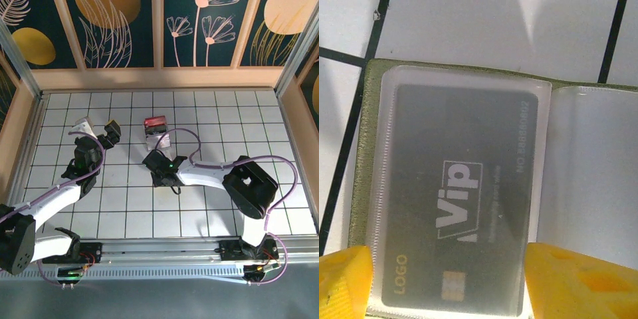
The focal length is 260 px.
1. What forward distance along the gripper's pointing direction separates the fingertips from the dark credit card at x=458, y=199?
0.6 inches.
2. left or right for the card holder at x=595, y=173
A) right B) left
A) right
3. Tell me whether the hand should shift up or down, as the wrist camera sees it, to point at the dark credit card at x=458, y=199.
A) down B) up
B) up
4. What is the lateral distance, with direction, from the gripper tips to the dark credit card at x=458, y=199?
Right by 0.2 inches.
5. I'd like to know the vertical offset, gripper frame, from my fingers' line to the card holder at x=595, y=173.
Up by 0.8 inches.
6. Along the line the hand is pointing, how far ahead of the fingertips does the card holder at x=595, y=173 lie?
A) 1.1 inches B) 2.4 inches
A) 1.1 inches
